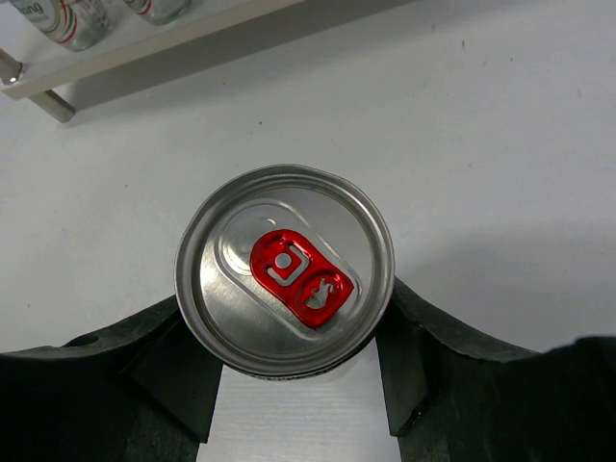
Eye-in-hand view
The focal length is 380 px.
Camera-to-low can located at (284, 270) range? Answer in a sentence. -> The low can located at (284, 270) appears at a camera distance of 8.7 centimetres.
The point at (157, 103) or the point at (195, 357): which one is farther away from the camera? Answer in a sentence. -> Of the point at (157, 103) and the point at (195, 357), the more distant from the viewpoint is the point at (157, 103).
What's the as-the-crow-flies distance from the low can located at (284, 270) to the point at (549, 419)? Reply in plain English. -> Straight-line distance, the low can located at (284, 270) to the point at (549, 419): 5.8 centimetres.
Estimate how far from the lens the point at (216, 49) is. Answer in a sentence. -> The distance between the camera and the point at (216, 49) comes out to 42.1 centimetres.
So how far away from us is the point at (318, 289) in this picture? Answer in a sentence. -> The point at (318, 289) lies at roughly 8.7 centimetres from the camera.
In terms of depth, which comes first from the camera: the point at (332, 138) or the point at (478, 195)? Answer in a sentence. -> Between the point at (332, 138) and the point at (478, 195), the one more in the foreground is the point at (478, 195).
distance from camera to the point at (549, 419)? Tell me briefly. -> The point at (549, 419) sits 3.9 centimetres from the camera.
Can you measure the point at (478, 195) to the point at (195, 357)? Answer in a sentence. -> distance from the point at (478, 195) to the point at (195, 357) is roughly 23.1 centimetres
